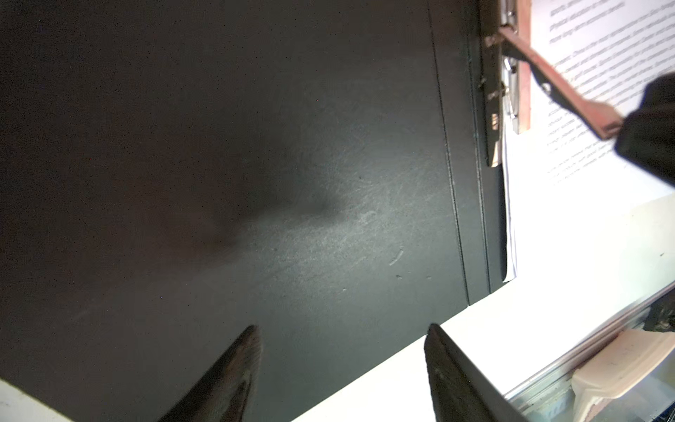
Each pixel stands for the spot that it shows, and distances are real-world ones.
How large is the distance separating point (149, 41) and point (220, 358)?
0.335ft

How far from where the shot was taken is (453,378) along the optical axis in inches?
2.85

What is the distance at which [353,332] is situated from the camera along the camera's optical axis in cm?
16.0

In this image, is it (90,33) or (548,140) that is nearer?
(90,33)

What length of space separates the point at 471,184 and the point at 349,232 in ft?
0.276

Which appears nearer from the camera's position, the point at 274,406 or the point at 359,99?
the point at 359,99

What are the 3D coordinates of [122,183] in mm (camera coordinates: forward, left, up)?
(92, 84, 9)

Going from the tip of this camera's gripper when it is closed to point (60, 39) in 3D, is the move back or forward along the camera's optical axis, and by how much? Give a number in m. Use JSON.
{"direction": "back", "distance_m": 0.019}

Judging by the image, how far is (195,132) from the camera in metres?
0.094

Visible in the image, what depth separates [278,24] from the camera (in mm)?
91

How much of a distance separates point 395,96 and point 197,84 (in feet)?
0.282

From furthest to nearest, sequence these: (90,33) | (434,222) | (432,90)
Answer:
(434,222) → (432,90) → (90,33)

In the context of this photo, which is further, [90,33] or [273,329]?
[273,329]

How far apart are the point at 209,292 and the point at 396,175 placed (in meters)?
0.112

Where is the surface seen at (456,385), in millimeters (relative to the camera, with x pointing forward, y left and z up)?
(71, -35, -50)

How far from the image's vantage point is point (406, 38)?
0.108 meters

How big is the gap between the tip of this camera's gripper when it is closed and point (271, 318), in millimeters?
55

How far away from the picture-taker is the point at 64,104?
8.0cm

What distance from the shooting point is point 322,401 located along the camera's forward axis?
0.574ft

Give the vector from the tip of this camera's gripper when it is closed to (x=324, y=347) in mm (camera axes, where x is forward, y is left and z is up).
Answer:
(61, 9, -35)

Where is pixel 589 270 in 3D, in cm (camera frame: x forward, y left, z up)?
(24.2, -25.7, -6.0)

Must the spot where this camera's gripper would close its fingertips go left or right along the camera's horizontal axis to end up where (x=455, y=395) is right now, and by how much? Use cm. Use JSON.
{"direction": "right", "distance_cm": 3.7}

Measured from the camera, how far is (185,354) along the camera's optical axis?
4.91 inches

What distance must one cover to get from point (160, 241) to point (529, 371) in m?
0.387

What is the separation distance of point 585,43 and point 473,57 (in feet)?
0.274

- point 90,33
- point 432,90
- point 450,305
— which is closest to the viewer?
point 90,33

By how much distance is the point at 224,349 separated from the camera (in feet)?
0.430
